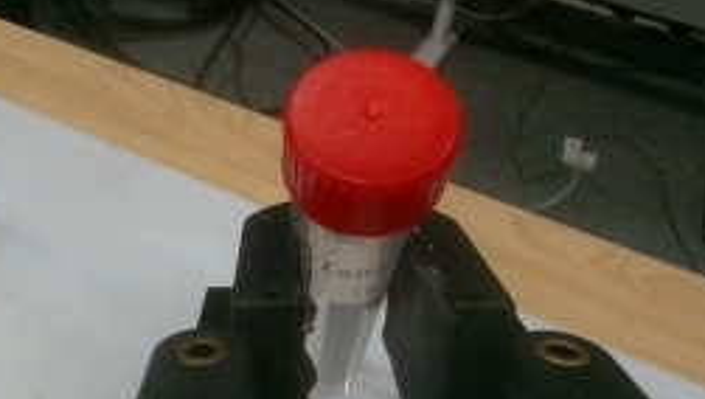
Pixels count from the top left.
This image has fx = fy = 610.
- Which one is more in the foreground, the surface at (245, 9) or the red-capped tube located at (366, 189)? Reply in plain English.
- That's the red-capped tube located at (366, 189).
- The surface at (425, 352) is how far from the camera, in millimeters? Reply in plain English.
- Approximately 81 millimeters.
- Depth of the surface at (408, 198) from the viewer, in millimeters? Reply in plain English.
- The surface at (408, 198) sits about 60 millimeters away.
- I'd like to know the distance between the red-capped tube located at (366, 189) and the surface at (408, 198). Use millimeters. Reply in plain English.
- I get 5 millimeters.
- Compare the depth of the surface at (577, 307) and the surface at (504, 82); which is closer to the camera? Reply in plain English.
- Going with the surface at (577, 307).
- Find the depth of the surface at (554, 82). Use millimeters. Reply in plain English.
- Looks like 1658 millimeters.
